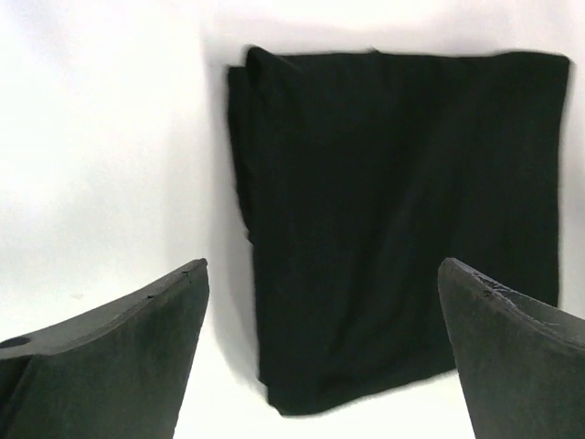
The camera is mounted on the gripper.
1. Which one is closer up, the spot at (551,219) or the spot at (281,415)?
The spot at (281,415) is closer.
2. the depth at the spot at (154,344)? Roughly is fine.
Its depth is about 106 millimetres.
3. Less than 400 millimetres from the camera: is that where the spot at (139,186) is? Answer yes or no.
yes
